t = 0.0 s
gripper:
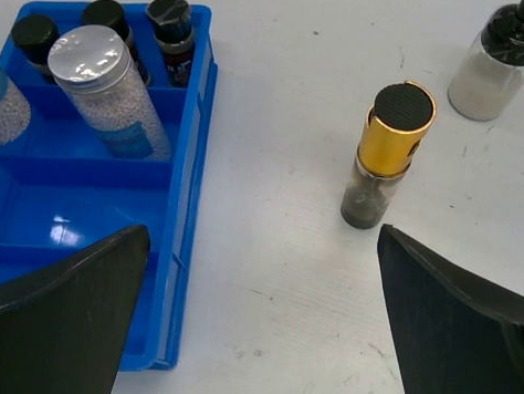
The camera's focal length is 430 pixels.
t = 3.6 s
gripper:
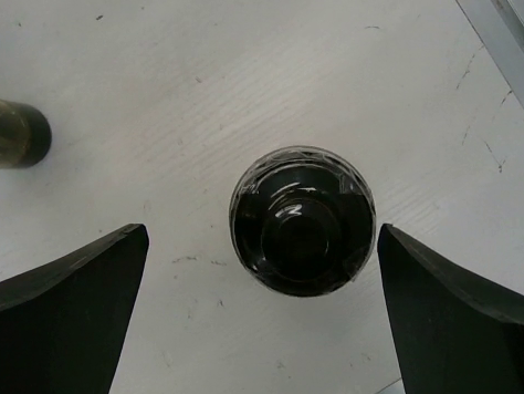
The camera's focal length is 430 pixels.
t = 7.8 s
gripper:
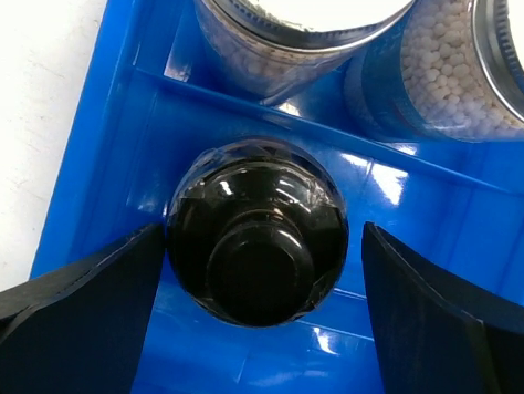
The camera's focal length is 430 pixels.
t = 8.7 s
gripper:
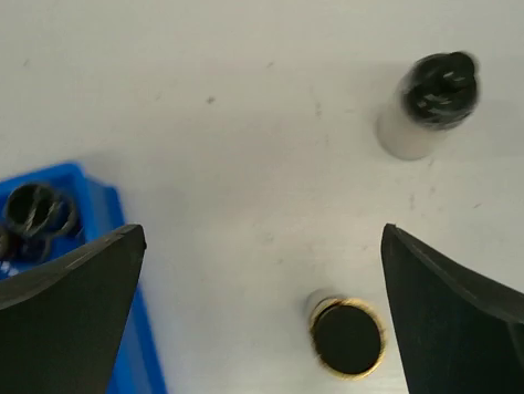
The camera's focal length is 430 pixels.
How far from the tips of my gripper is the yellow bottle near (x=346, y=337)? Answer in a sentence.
The yellow bottle near (x=346, y=337) lies roughly 0.125 meters from the fingertips.

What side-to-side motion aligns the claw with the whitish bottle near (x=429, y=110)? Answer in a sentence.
Compared with the fingertips, the whitish bottle near (x=429, y=110) sits off to the side by 0.122 meters right.

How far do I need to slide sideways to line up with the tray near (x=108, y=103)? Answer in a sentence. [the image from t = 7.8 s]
The off-center distance of the tray near (x=108, y=103) from the gripper centerline is 0.054 meters left.

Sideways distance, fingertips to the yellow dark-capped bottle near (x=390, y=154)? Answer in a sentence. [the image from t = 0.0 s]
Compared with the fingertips, the yellow dark-capped bottle near (x=390, y=154) sits off to the side by 0.082 meters right.

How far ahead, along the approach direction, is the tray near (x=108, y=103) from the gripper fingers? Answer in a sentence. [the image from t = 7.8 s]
For the fingertips to be even with the tray near (x=108, y=103), the arm must advance 0.037 meters.

